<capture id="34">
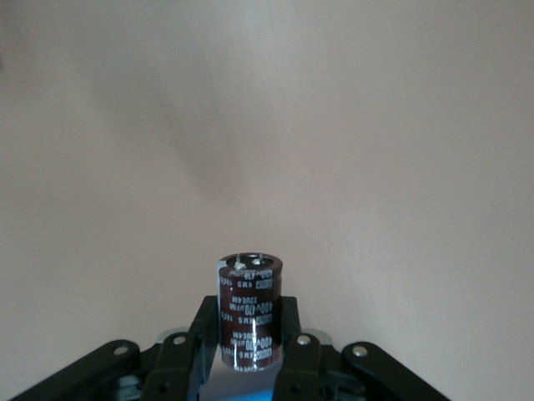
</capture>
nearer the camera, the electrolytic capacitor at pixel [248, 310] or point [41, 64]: the electrolytic capacitor at pixel [248, 310]
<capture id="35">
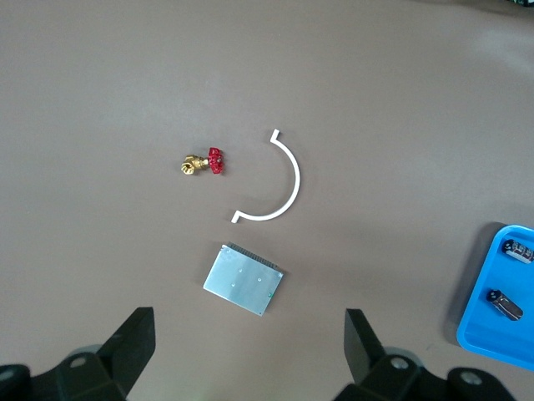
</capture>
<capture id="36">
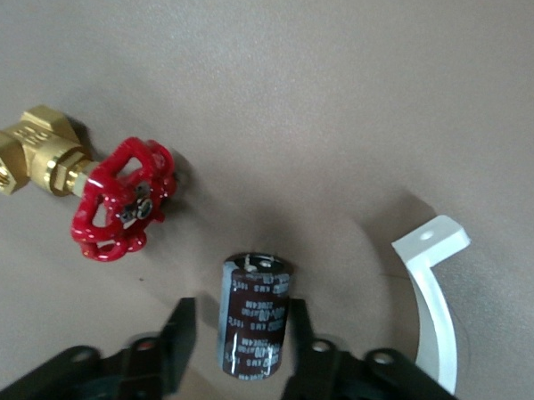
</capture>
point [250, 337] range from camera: 13.8 cm
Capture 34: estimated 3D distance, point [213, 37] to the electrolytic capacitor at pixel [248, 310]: 22.5 cm
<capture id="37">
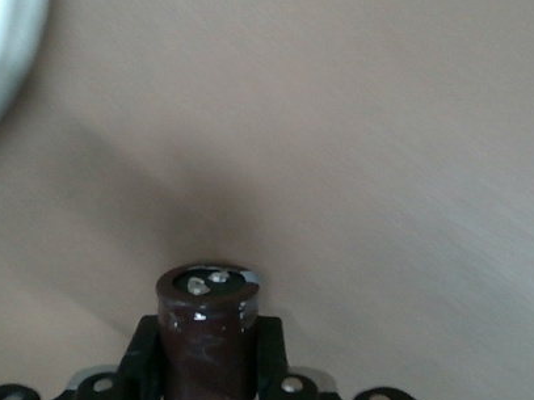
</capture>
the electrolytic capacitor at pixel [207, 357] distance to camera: 14.1 cm
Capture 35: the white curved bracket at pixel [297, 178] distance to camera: 62.4 cm
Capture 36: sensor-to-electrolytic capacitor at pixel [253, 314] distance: 13.7 cm
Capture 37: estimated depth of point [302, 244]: 16.6 cm
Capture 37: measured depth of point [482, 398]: 18.6 cm
